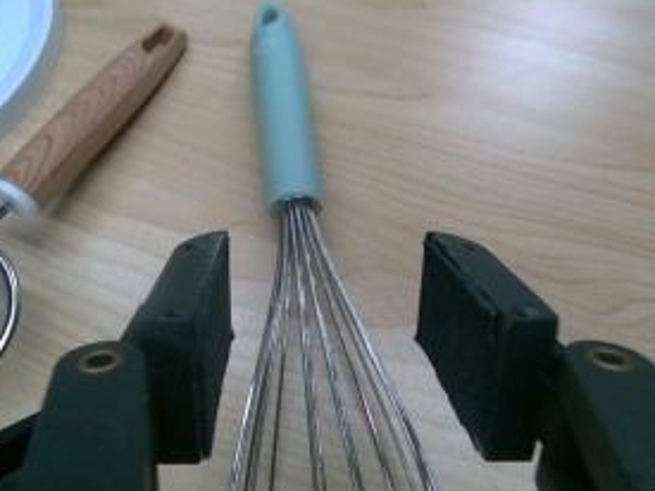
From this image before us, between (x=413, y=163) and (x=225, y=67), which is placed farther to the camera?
(x=225, y=67)

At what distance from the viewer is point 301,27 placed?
0.882 ft

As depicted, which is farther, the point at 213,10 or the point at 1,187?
the point at 213,10

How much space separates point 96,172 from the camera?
0.726ft

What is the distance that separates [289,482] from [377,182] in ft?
0.405

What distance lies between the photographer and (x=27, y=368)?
0.584 feet

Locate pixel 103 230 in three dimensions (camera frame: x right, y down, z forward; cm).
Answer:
(-9.2, -0.6, 20.7)

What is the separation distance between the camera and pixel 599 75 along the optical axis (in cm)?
25.6

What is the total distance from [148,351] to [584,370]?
0.200ft

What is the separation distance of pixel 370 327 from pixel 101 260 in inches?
4.28

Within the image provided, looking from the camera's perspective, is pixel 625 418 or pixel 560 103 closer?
pixel 625 418

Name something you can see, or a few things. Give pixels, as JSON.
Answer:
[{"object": "wires", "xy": [327, 365]}]

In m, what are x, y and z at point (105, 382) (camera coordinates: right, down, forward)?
(-0.029, 0.018, 0.065)

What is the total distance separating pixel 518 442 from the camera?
82 mm

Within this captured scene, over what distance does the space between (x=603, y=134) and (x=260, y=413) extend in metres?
0.191

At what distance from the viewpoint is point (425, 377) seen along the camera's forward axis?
0.598ft

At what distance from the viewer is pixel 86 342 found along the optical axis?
0.602ft

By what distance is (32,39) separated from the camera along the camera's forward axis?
246mm
